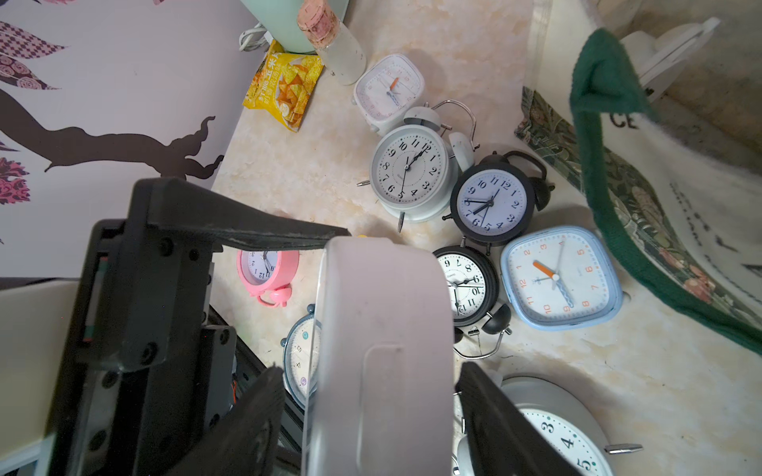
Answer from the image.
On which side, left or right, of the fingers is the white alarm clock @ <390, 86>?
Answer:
right
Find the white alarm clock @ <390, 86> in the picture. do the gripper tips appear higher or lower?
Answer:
lower
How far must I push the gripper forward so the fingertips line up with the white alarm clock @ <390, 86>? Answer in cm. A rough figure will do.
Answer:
approx. 36 centimeters
